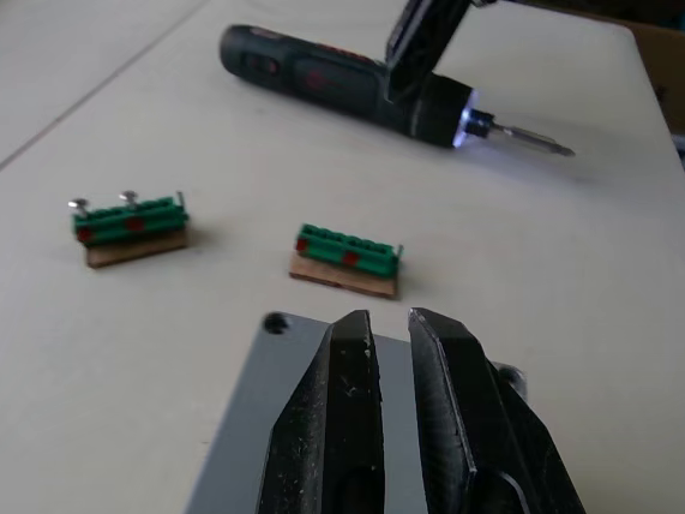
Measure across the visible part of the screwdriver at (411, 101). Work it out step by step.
Actual span ≈ 24.1 cm
Opposite edges: (222, 38), (573, 155)
Apparent span = √((573 - 222)² + (155 - 38)²) = 370 px
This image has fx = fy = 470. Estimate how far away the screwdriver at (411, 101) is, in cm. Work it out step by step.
Distance = focal length × actual span / apparent span = 470 × 24.1 / 370 = 30.6 cm
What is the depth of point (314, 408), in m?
0.069
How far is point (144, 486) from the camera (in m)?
0.155
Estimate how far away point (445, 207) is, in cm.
26.4
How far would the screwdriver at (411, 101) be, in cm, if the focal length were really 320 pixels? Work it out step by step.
Distance = focal length × actual span / apparent span = 320 × 24.1 / 370 = 20.8 cm
